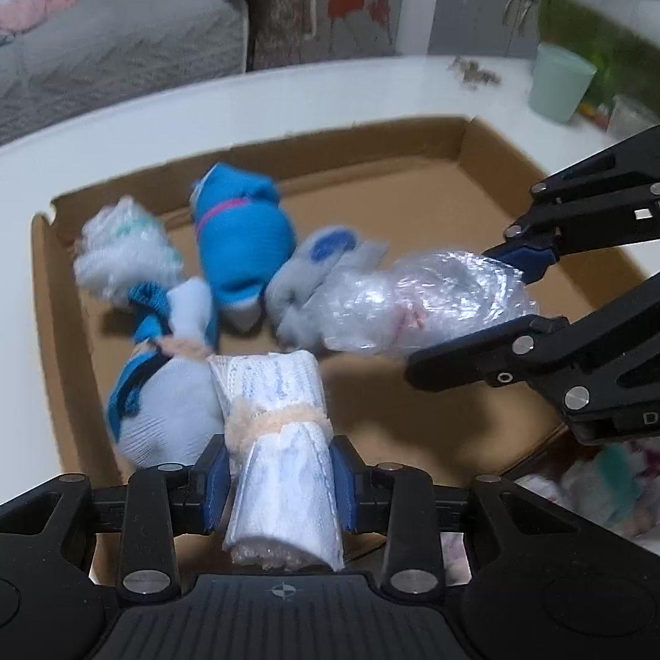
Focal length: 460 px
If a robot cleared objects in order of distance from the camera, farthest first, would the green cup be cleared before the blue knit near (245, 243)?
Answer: Yes.
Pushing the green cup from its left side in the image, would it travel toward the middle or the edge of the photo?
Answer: The edge.
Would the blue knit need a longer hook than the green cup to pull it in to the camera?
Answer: No.
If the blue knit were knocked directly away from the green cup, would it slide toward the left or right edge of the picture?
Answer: Left.
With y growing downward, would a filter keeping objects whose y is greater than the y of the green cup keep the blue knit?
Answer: Yes.
